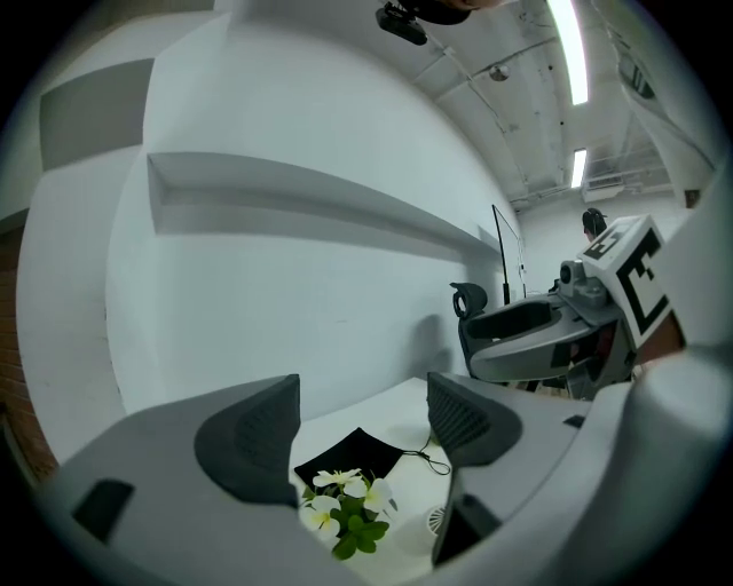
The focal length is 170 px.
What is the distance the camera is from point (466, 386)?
0.201ft

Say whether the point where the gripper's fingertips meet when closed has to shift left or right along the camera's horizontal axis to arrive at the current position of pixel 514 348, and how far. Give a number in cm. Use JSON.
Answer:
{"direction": "right", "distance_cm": 9.1}

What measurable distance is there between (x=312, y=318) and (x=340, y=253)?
0.834 ft

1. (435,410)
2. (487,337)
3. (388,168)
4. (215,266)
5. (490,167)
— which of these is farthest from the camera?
(490,167)

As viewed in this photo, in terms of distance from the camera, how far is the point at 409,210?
0.678 m

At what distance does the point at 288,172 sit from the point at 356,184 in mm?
210

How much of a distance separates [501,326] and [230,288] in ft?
1.925

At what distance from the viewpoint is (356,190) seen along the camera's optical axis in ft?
1.735

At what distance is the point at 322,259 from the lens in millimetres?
579

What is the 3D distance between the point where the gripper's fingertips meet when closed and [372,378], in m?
0.628

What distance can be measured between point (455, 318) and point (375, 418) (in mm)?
868

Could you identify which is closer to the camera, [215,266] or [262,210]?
[215,266]

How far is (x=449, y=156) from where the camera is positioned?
3.311 ft

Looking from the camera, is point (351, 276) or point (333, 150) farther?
point (351, 276)

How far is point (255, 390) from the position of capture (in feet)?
0.202

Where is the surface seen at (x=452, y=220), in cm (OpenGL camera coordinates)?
(48.2, 39.0, -84.6)

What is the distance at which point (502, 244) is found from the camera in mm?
969

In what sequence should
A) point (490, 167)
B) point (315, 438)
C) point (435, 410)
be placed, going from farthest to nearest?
point (490, 167) → point (315, 438) → point (435, 410)

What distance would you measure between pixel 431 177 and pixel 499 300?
1.776 metres

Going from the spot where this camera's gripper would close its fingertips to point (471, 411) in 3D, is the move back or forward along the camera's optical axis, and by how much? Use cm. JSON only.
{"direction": "back", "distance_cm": 5.9}

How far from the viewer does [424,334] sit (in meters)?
0.866

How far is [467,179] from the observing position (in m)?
1.165

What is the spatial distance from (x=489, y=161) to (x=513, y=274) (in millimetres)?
2162

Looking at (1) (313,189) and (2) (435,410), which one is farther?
(1) (313,189)

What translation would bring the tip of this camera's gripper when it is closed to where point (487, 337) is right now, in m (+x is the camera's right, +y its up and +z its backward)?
(0.140, -0.002, -0.070)

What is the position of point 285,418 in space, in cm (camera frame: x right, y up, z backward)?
(-3.9, -6.3, -7.0)

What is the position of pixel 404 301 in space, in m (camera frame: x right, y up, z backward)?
(0.188, -0.048, -0.794)
